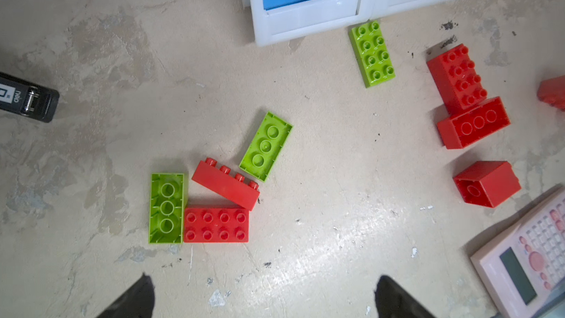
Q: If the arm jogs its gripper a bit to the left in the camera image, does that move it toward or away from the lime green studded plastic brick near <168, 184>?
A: Toward
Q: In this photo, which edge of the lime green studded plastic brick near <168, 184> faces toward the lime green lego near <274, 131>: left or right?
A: Right
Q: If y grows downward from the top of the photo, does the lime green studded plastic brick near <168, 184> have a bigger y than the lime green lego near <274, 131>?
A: Yes
